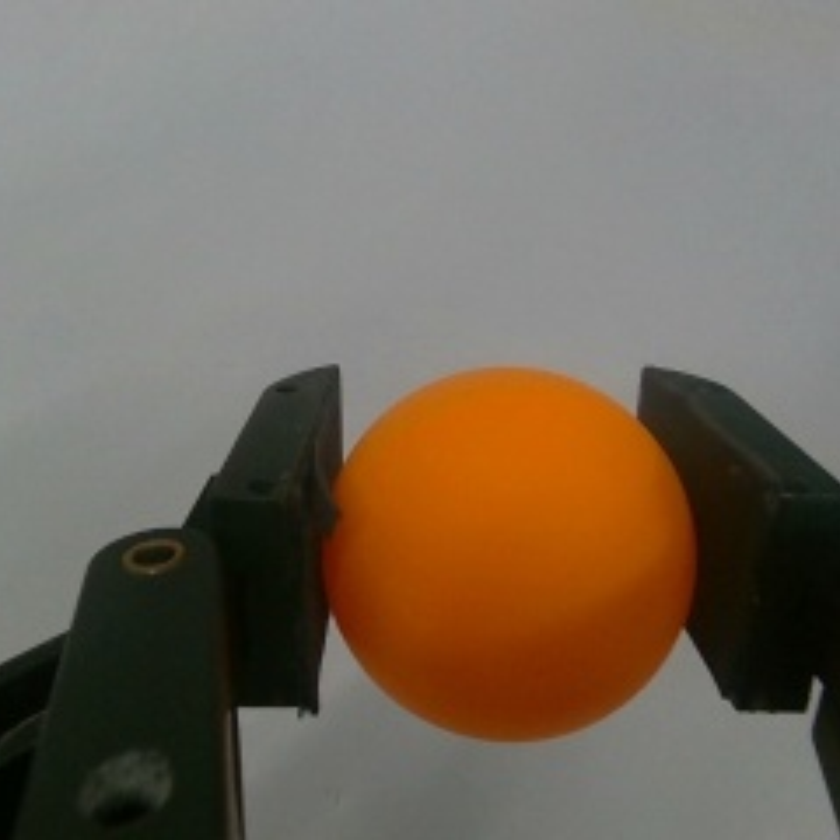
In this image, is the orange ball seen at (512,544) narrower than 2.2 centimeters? No
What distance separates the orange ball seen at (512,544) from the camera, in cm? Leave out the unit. 7.9
